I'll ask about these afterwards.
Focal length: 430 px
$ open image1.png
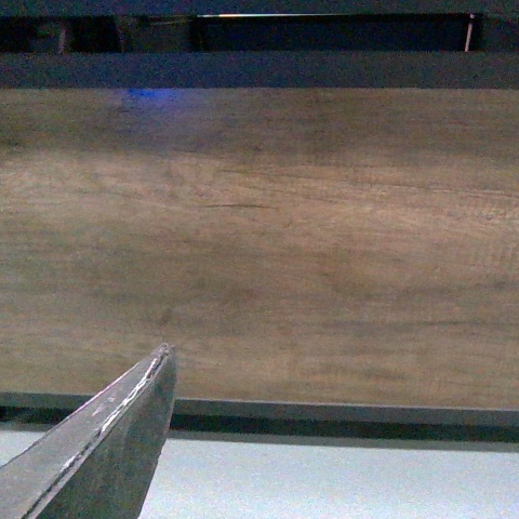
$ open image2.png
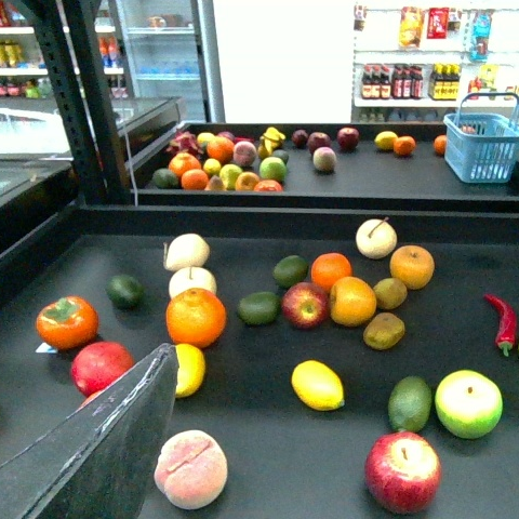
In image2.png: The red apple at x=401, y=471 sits 0.46 m from the camera.
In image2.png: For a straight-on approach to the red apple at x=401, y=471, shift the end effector 0.09 m right and 0.36 m down.
